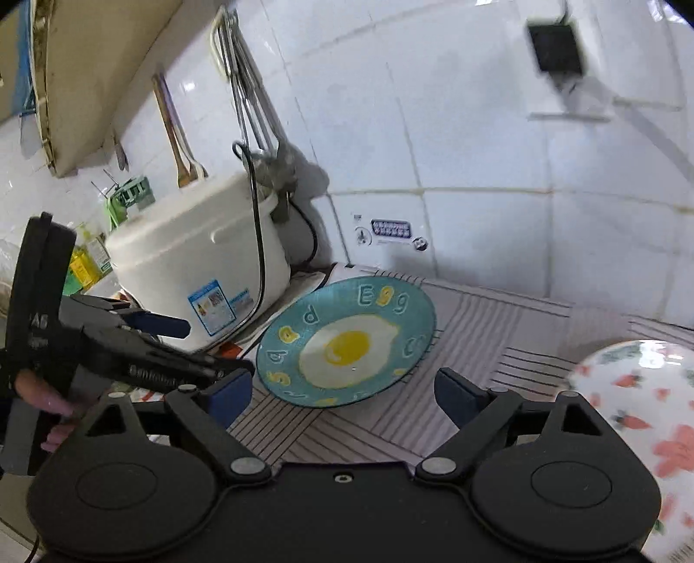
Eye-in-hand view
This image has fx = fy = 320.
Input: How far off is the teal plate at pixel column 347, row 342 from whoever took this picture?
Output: 14.2 in
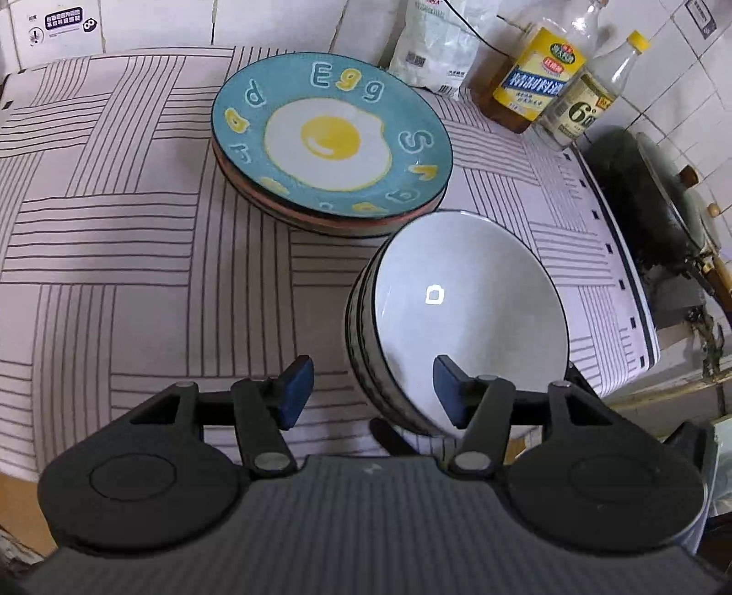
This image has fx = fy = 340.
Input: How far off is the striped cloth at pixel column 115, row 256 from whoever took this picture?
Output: 7.6 in
